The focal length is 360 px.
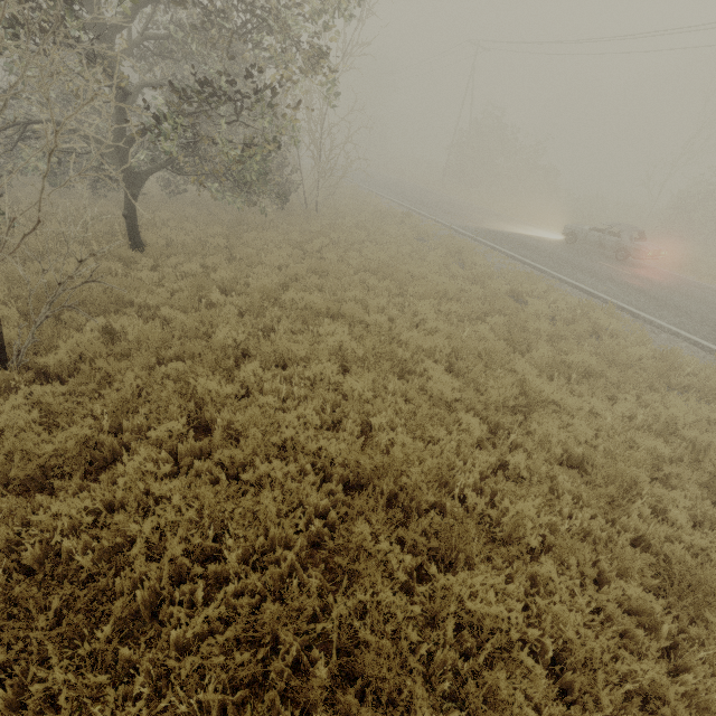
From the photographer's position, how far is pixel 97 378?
5.35 m

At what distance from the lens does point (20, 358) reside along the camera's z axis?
17.3ft

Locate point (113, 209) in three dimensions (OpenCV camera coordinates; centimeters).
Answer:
(-910, -552, 1333)

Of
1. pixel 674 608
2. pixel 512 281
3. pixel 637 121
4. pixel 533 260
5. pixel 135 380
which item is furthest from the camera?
pixel 637 121

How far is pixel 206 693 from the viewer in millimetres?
2760

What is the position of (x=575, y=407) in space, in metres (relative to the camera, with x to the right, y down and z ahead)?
(3.85, 0.88, 6.34)

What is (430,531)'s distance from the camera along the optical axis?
4180 mm

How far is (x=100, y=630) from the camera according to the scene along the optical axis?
2840mm

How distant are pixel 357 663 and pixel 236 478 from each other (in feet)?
8.55

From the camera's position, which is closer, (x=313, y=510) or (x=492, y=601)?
(x=492, y=601)

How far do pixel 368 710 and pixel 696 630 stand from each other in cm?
339

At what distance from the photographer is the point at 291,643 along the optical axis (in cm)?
315

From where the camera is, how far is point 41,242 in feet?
31.1

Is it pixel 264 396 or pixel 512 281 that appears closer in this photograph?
pixel 264 396

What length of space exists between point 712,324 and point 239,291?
1385 centimetres

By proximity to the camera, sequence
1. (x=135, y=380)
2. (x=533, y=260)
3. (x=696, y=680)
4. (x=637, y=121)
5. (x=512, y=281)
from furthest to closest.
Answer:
(x=637, y=121), (x=533, y=260), (x=512, y=281), (x=135, y=380), (x=696, y=680)

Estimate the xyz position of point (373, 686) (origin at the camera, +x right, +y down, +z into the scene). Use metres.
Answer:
(0.11, 2.49, 2.71)

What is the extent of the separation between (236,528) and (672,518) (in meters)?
5.53

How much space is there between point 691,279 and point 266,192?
1841 centimetres

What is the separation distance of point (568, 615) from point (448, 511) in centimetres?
140

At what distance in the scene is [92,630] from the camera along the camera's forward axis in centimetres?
299

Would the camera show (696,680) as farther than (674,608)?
No
